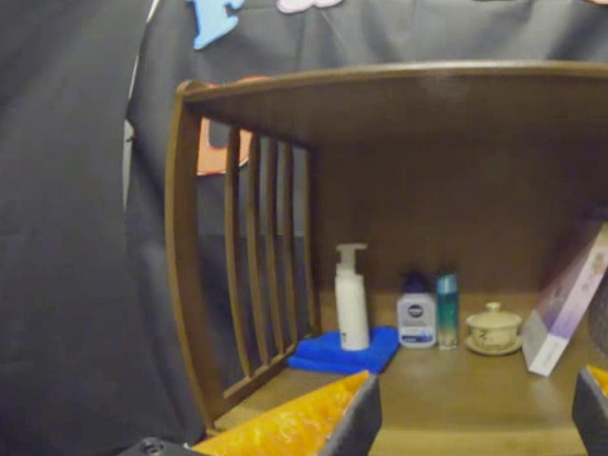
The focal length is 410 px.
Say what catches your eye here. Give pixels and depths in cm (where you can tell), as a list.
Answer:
- blue cloth (346, 350): 57.1 cm
- white pump bottle (350, 298): 59.9 cm
- countertop (467, 412): 38.3 cm
- brown wooden cabinet (467, 133)
- lidded cup (492, 330): 51.4 cm

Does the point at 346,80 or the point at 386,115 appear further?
the point at 386,115

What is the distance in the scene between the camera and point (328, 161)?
2.223 feet

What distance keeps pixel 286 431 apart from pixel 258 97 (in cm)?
34.3

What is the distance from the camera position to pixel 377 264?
65.6 cm

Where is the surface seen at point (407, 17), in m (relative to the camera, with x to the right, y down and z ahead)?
(0.232, -0.678, 0.978)

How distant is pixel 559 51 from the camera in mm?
839

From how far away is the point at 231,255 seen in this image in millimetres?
490

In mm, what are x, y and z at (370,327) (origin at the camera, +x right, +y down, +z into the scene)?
(105, 193, 668)

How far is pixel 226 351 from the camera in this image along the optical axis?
1.140 meters

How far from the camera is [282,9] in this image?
42.18 inches

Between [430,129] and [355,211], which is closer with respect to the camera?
[430,129]

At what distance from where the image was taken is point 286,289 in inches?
24.21

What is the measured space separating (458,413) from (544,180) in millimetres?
416

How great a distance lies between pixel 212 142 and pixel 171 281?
0.807m

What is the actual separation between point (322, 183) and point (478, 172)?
10.11 inches

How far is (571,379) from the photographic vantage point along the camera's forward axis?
400 mm

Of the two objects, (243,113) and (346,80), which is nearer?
(346,80)
